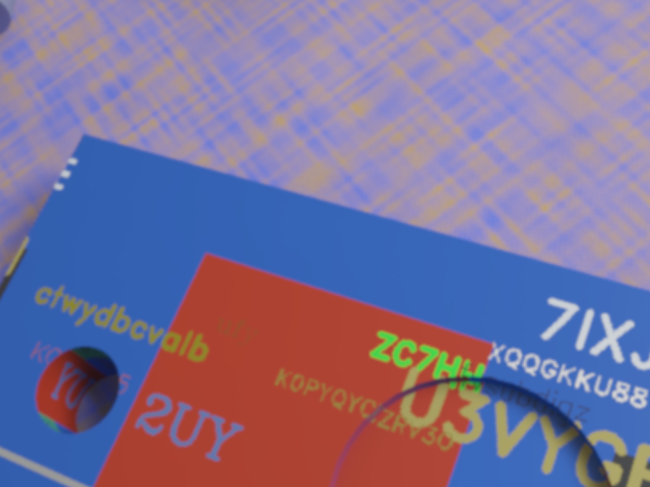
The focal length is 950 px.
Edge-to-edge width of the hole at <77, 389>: 1.9 cm
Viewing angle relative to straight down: 28 deg
